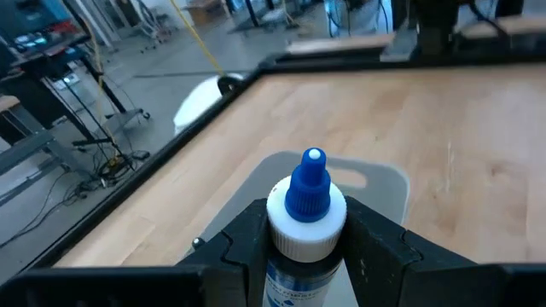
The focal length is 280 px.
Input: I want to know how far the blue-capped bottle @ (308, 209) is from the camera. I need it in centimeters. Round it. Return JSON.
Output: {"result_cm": 8}
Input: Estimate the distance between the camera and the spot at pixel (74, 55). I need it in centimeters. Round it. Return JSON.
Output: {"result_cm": 265}
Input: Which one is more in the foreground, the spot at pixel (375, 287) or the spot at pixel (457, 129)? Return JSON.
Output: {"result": "spot at pixel (375, 287)"}
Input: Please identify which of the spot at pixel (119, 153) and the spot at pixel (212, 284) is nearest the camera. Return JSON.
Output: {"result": "spot at pixel (212, 284)"}
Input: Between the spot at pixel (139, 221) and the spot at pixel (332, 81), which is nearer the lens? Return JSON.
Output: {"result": "spot at pixel (139, 221)"}
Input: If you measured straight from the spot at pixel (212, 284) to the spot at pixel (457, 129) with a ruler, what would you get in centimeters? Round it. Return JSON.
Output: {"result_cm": 38}
